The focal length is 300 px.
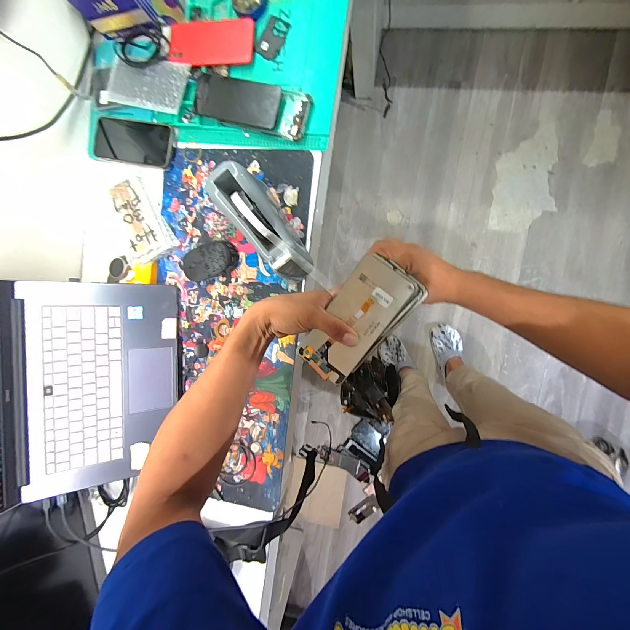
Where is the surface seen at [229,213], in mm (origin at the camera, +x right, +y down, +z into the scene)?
(-137, -164, 480)

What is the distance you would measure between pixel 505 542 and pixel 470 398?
642 mm

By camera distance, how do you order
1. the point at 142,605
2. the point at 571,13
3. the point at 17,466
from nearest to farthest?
the point at 142,605 < the point at 17,466 < the point at 571,13

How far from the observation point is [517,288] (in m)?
0.362

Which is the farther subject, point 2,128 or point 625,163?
point 625,163

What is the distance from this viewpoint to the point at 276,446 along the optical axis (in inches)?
22.28

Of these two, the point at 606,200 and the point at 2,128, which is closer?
the point at 2,128

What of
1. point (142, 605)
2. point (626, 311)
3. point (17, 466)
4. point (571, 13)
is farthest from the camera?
point (571, 13)

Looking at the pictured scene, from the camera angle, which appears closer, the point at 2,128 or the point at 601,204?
the point at 2,128

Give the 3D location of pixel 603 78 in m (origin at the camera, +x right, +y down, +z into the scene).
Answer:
(1.076, -0.884, 1.110)

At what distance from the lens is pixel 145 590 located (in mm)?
216

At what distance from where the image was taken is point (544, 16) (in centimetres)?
110.6

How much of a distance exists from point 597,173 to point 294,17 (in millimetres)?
1262

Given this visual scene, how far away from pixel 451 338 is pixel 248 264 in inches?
36.74

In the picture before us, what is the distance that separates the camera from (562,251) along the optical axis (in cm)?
115.0

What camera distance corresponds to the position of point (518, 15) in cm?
112.4

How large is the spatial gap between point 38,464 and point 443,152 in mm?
1529

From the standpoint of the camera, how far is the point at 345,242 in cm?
130.6

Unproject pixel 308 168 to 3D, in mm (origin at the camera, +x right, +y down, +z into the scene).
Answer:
(-12, -264, 538)

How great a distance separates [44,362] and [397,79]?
1.540 m

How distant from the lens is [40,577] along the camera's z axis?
2.083 feet

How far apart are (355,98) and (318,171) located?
990mm

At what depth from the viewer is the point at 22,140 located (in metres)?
0.493
